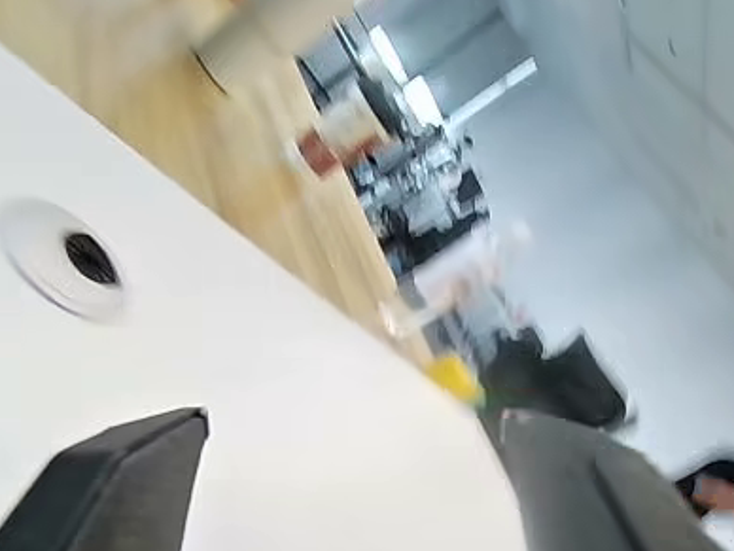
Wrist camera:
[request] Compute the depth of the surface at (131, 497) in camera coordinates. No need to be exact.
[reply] 7 centimetres
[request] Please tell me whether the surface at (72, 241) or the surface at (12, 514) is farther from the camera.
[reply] the surface at (72, 241)
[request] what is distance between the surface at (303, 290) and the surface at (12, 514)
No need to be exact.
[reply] 45 centimetres
